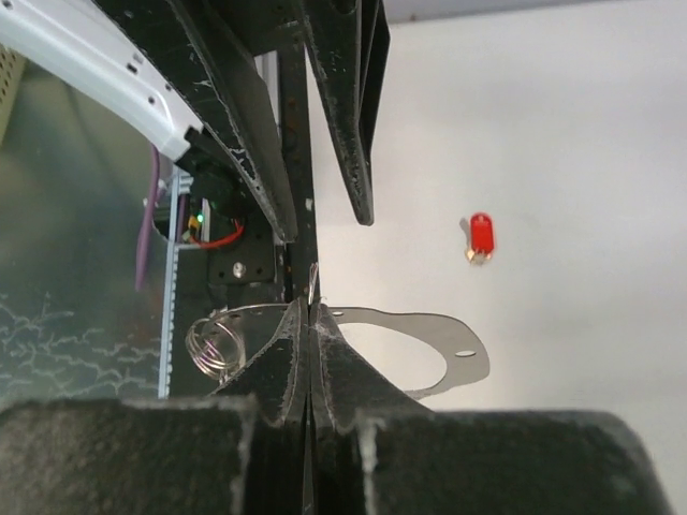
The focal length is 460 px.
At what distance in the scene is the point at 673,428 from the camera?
1.387ft

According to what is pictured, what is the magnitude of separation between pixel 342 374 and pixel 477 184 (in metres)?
0.469

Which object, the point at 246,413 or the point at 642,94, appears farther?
the point at 642,94

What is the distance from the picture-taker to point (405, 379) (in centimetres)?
44.5

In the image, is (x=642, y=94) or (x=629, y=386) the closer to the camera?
(x=629, y=386)

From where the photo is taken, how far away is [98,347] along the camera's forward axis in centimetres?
46.0

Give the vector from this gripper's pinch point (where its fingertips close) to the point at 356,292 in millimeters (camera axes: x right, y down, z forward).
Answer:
(24, 19, 331)

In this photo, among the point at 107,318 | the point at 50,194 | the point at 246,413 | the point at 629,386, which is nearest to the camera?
the point at 246,413

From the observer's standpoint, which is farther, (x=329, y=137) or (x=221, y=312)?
(x=329, y=137)

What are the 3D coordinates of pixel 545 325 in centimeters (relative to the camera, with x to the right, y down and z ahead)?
(19.5, 6.6, 46.0)

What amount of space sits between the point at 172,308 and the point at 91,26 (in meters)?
0.268

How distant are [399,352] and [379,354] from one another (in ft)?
0.065

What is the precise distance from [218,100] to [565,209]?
457 millimetres

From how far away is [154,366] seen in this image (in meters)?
0.452

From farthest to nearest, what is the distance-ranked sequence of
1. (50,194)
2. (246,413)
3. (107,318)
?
(50,194) > (107,318) > (246,413)

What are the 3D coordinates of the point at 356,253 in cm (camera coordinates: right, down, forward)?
(1.3, -0.4, 49.6)

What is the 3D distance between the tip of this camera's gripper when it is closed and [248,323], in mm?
333

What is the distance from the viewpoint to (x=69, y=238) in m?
0.510

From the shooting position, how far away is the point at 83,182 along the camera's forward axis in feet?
1.770

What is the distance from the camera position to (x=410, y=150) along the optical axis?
1.777 ft

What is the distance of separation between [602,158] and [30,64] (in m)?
0.748

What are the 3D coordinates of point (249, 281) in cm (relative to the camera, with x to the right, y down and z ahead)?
(-9.8, 2.5, 47.5)

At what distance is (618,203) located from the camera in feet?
1.666

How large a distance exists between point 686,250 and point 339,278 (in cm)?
35.1

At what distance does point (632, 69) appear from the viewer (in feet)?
1.885

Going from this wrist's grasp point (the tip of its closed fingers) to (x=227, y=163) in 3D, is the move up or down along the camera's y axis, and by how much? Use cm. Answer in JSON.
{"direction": "up", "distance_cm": 9.8}

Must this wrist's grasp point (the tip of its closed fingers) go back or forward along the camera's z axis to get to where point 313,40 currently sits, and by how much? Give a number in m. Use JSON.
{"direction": "back", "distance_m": 0.018}
